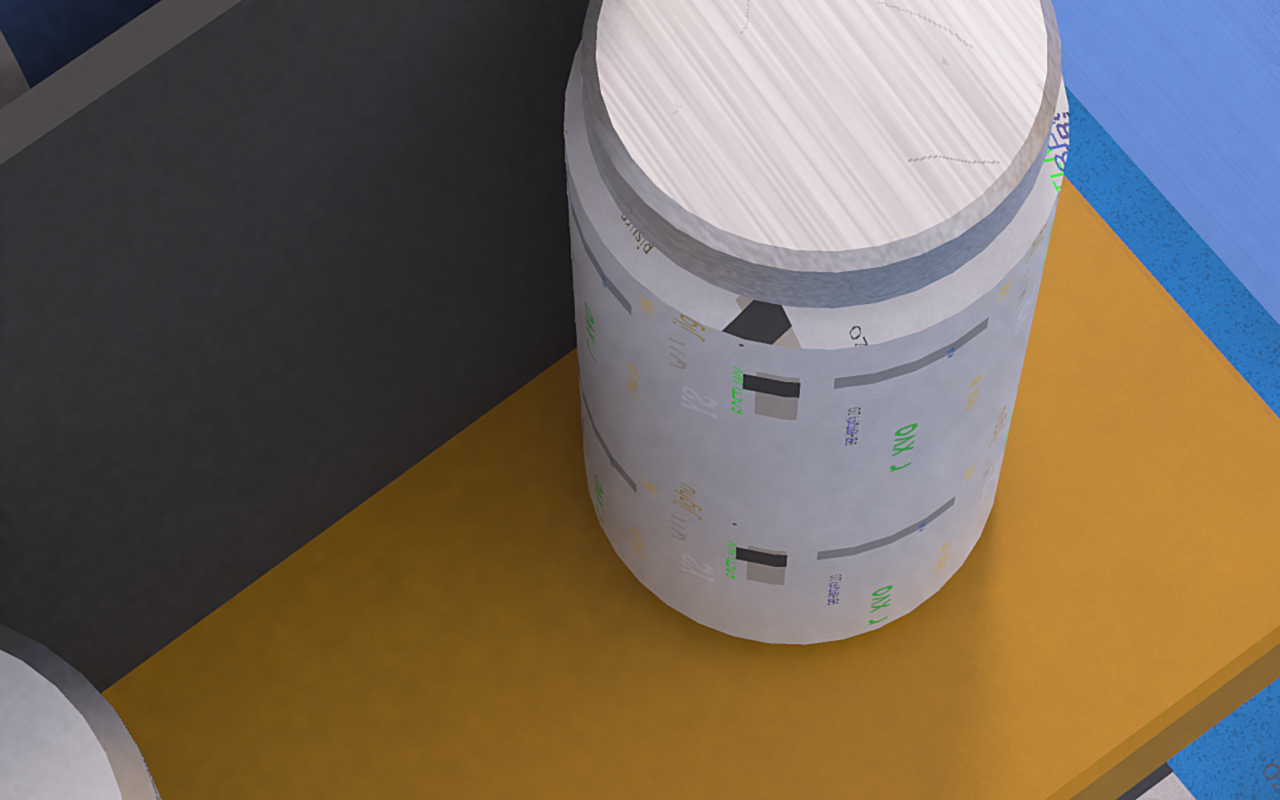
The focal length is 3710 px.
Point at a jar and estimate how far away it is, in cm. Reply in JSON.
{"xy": [806, 291], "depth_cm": 47.4}
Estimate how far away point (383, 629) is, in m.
0.599
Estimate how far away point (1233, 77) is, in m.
1.356
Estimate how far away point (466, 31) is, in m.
0.499
